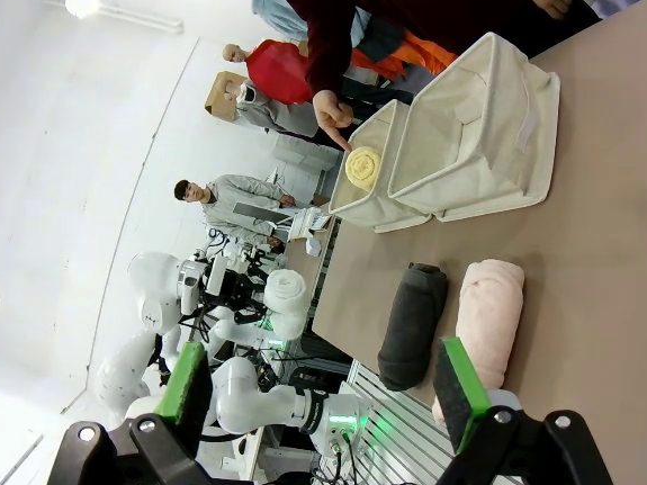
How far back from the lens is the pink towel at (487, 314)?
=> roughly 1.5 ft
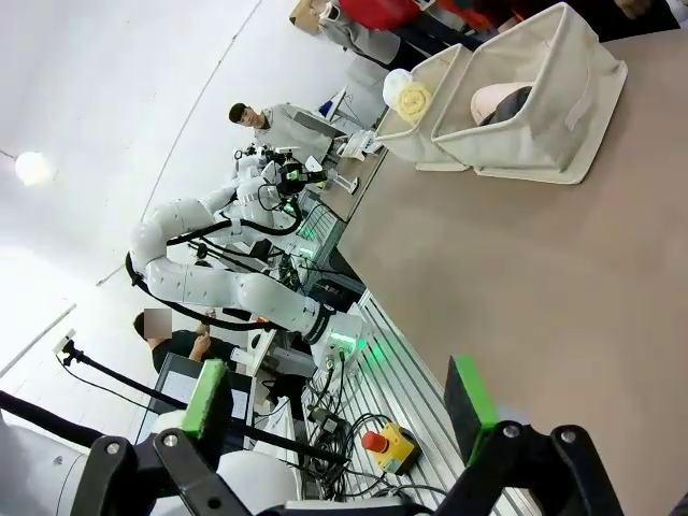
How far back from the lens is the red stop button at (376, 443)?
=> roughly 2.2 ft
